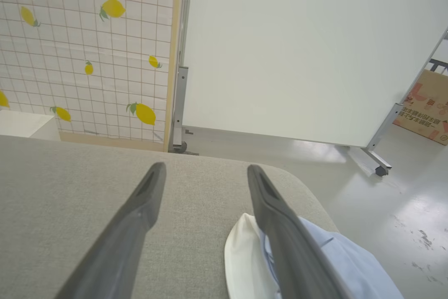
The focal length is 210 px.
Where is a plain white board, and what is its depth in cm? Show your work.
Position in the image: (304, 65)
Endpoints: (188, 73), (418, 73)
Size in pixels = 418 − 188 = 230 px
Actual size ≈ 109.2 cm
Depth = focal length × actual size / size in pixels = 210 × 109.2 / 230 = 99.7 cm
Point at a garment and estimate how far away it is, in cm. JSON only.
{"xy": [250, 275], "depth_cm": 22.7}
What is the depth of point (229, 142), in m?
1.19
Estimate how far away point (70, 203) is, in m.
0.26
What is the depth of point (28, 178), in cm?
28.3
